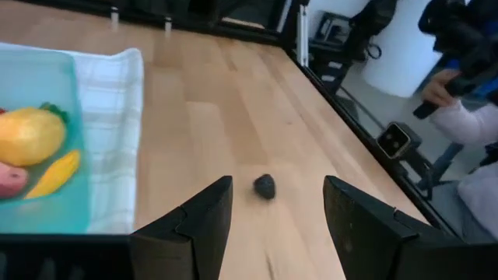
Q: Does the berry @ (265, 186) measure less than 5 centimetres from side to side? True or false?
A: True.
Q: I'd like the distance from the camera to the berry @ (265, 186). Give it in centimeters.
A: Around 26.8 centimetres.
